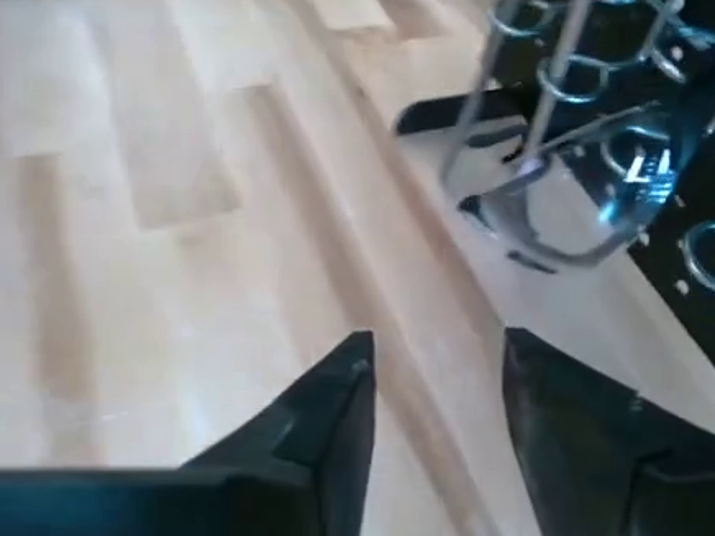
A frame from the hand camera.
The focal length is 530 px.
From the viewpoint of this photo, the spot at pixel 54,407 is 193 millimeters away.
Relative to the camera, the spot at pixel 210,440 sits at a depth of 192 millimeters.
Seen from the camera, the spot at pixel 430,297 lies at a depth of 235 millimeters.
Subtracting the depth of the spot at pixel 537,461 from that of the spot at pixel 168,435 gives 106 millimeters.
Relative to the camera, the spot at pixel 412,497 sits at a depth of 188 millimeters.
Measured from the camera, the spot at pixel 136,81 is 290 millimeters away.
The vector from the spot at pixel 54,407 to the spot at pixel 210,440 has a length of 56 millimeters.
